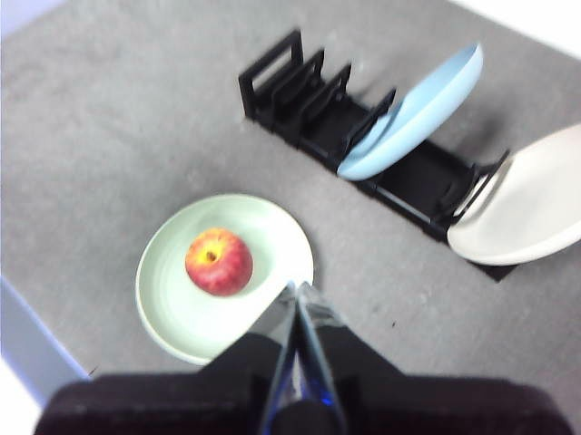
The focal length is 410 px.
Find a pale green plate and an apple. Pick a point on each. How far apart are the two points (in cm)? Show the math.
Pale green plate: at (194, 323), depth ≈ 45.4 cm
Apple: at (219, 258), depth ≈ 42.2 cm
Difference in the image plane ≈ 8.3 cm
Depth difference = 45.4 - 42.2 = 3.2 cm
Straight-line distance = √(difference in the image plane² + depth difference²) = √(8.3² + 3.2²) = 8.9 cm
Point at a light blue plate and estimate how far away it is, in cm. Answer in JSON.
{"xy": [412, 120], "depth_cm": 37.6}
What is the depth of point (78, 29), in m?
0.695
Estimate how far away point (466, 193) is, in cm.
48.6
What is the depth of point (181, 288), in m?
0.473
